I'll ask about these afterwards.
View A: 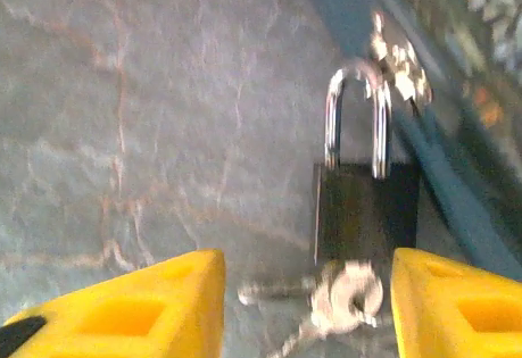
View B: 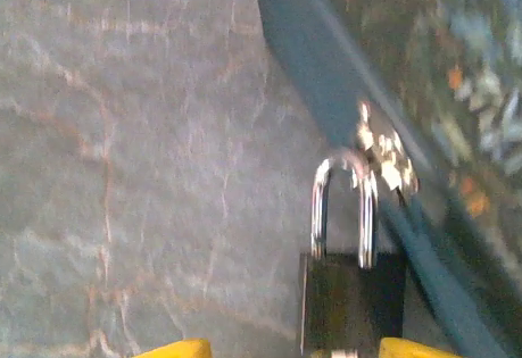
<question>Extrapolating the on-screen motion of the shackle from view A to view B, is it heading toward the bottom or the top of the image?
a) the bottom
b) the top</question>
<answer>a</answer>
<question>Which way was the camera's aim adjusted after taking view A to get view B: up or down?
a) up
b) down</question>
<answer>a</answer>
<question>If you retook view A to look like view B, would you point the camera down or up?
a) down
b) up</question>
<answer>b</answer>
